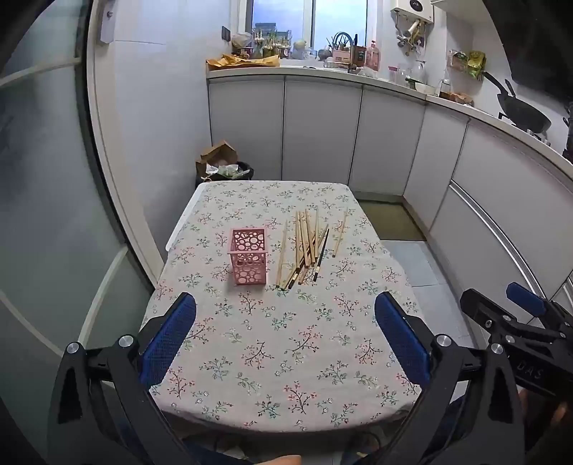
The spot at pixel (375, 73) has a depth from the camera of 117 cm.
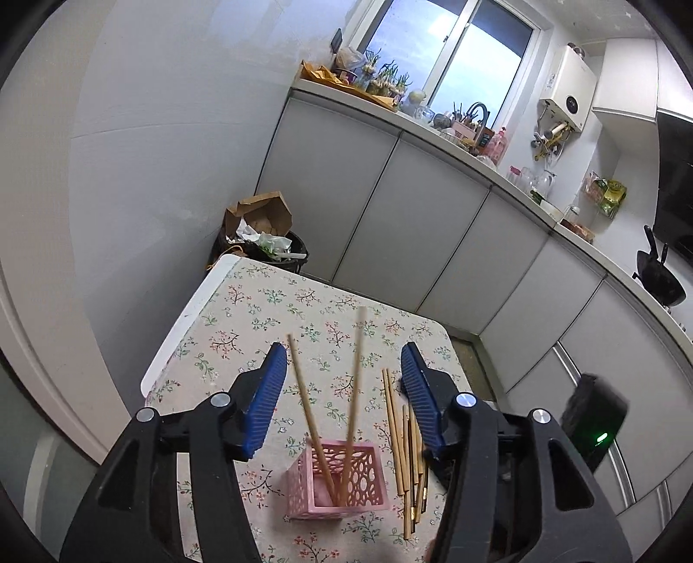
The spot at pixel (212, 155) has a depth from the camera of 46 cm.
